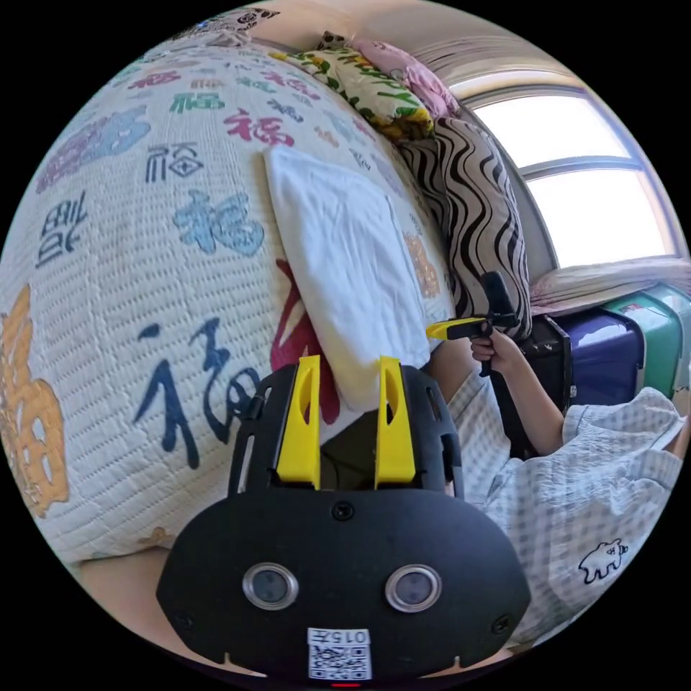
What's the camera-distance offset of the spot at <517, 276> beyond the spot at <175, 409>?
Approximately 37.3 centimeters.
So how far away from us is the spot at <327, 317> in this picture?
Maybe 17.0 centimeters.
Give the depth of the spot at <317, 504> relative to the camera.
4.6 centimeters, roughly.
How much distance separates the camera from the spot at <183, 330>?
I'd say 10.4 centimeters.
